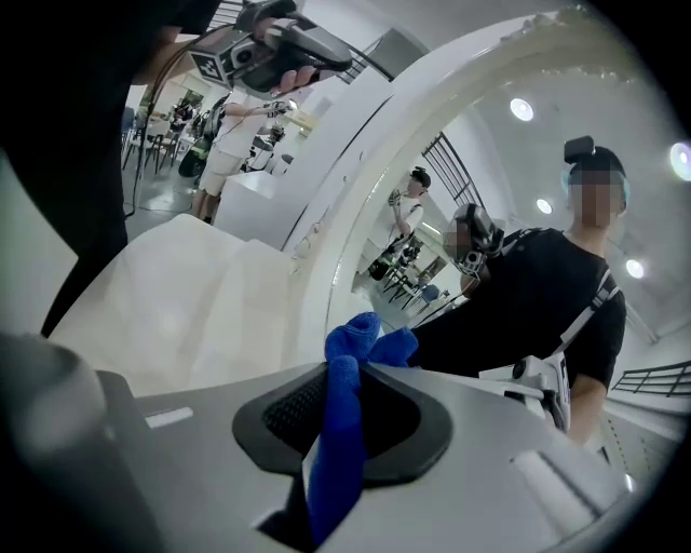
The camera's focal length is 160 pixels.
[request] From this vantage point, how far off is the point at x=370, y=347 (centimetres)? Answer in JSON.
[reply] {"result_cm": 11.0}
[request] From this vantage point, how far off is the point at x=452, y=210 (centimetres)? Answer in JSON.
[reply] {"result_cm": 377.7}
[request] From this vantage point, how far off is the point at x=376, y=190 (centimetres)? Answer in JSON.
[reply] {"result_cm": 24.3}
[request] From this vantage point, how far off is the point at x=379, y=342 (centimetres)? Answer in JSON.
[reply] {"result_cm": 11.5}
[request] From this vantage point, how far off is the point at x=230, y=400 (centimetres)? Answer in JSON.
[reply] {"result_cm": 4.7}
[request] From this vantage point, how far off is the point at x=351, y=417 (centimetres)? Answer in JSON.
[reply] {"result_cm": 7.6}
